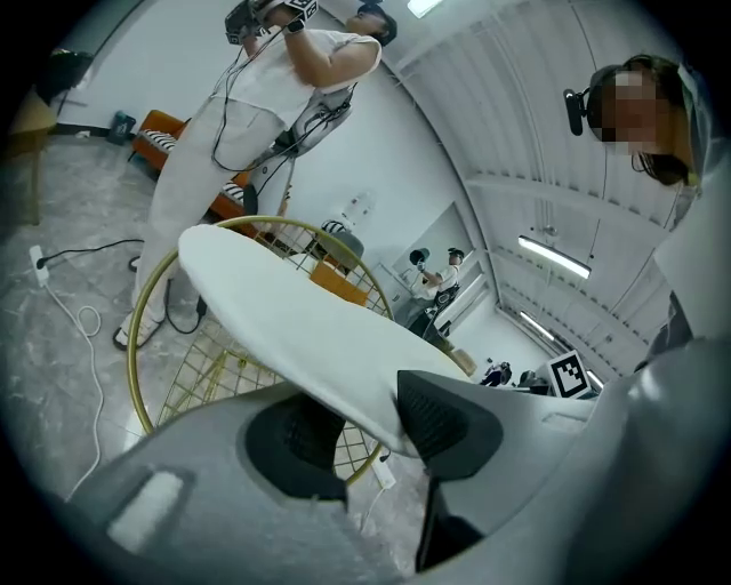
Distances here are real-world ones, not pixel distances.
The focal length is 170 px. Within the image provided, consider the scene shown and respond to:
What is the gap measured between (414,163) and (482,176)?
1095 millimetres

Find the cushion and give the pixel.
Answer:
(286, 320)

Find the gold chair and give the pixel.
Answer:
[133, 334]

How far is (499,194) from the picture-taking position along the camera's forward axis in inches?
85.43

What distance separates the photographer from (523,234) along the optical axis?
2349mm

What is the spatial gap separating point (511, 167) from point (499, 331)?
5.063 m

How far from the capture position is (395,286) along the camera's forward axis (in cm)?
251.8

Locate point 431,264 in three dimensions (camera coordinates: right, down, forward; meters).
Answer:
(1.225, -0.464, 3.234)

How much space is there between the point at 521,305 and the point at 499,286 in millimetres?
830

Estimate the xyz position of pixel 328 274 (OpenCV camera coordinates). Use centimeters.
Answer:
(-31.8, -10.8, 135.6)

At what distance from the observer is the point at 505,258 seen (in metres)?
3.121

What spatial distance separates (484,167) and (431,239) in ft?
4.817

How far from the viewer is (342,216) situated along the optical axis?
2.045m

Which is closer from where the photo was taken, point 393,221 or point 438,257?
point 393,221

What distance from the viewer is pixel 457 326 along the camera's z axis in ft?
15.672

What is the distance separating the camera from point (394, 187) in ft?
7.280

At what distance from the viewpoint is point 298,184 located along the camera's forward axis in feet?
5.877

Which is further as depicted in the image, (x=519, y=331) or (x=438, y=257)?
(x=519, y=331)

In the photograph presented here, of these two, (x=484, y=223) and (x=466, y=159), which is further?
(x=484, y=223)
